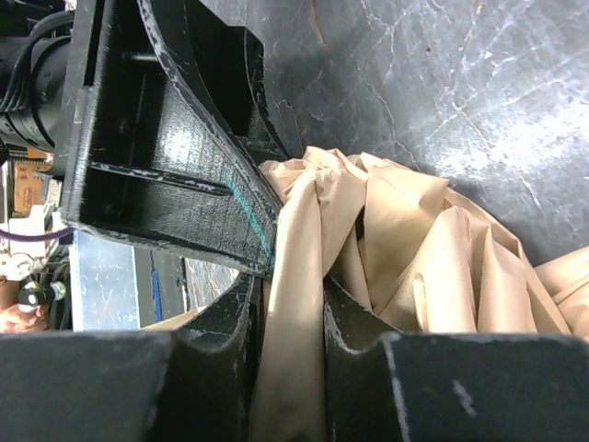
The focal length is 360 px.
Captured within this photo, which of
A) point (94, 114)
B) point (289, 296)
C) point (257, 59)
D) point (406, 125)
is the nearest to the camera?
point (289, 296)

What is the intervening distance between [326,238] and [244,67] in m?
0.105

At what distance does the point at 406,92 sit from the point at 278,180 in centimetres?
6.1

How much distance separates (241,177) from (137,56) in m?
0.053

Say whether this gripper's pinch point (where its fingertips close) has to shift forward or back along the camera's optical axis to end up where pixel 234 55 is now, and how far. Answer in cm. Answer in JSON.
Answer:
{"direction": "forward", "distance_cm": 2.0}

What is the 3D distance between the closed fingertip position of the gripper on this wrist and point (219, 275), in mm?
111

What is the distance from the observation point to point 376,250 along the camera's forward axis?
111 mm

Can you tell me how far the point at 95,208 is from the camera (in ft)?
0.393

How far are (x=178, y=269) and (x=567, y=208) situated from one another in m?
0.273

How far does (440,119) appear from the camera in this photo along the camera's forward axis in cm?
12.3

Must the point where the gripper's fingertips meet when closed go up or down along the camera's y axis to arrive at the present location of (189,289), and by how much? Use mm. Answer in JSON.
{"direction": "down", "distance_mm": 36}

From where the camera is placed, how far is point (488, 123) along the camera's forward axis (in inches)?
4.37

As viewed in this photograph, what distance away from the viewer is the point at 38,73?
15.5 cm

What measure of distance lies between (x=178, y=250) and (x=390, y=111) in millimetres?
94

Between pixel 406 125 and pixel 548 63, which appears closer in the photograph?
pixel 548 63

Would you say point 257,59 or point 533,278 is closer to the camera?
point 533,278

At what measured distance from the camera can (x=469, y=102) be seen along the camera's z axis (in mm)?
115

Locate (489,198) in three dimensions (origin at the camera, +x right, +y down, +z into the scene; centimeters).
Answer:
(6.1, -0.7, 11.1)

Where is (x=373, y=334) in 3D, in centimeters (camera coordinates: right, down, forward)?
(1.6, 2.3, 7.4)

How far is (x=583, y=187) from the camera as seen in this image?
3.67 inches

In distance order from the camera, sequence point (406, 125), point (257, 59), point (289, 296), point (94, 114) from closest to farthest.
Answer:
1. point (289, 296)
2. point (94, 114)
3. point (406, 125)
4. point (257, 59)

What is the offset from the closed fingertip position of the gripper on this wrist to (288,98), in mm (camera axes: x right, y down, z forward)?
(0, -82, 38)

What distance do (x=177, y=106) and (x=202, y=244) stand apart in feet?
0.153

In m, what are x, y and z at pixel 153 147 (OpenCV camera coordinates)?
(-0.048, -0.026, 0.123)

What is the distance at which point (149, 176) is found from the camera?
12.0 centimetres

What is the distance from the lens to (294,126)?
18.4 centimetres

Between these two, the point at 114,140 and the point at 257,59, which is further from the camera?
the point at 257,59
